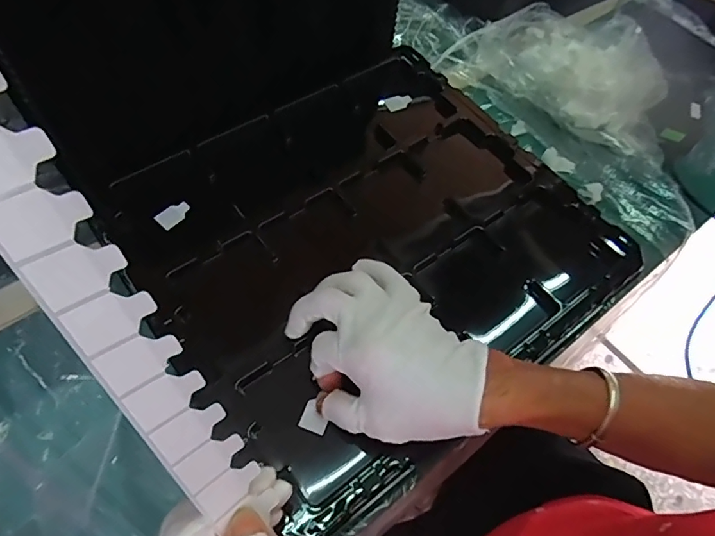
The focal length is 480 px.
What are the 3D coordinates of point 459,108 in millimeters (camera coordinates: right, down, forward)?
(103, -162, 484)

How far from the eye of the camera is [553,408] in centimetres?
28.8

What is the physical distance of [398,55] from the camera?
0.512m

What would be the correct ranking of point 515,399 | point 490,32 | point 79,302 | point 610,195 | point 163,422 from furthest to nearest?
point 490,32
point 610,195
point 515,399
point 163,422
point 79,302

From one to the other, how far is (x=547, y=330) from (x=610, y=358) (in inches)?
40.25

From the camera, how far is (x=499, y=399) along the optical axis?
282mm

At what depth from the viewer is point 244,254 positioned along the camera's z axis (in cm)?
38.5

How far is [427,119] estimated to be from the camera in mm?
499

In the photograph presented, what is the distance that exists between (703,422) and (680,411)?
0.55 inches

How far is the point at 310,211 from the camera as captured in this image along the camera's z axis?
16.23 inches

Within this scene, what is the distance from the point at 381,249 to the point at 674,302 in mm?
1119

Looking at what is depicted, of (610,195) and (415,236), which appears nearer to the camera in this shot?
(415,236)

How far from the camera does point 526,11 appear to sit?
59.9 centimetres

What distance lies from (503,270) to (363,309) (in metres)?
0.169

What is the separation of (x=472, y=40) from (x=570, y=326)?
39.5 cm

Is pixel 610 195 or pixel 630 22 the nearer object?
pixel 610 195

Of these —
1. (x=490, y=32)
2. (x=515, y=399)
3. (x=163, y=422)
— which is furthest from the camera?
(x=490, y=32)

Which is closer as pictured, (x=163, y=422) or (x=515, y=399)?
(x=163, y=422)

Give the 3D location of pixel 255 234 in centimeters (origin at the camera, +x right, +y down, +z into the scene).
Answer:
(-8.4, -2.8, 39.3)

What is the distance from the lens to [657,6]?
0.654 metres

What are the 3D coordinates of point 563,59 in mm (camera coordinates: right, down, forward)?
(228, -230, 527)

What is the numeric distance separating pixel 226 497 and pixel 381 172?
31.3 cm

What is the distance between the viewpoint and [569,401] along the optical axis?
292 millimetres
